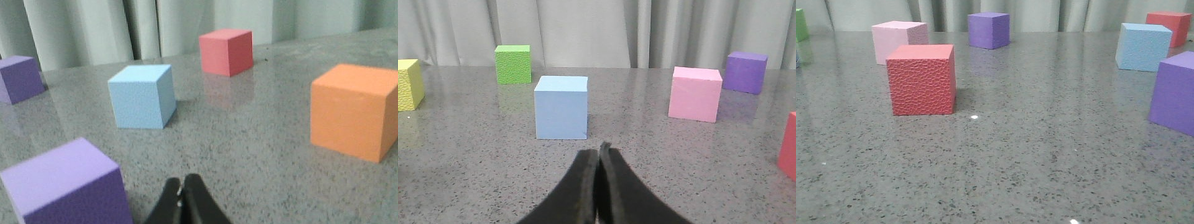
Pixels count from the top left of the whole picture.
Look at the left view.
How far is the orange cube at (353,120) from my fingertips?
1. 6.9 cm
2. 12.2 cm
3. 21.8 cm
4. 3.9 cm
3
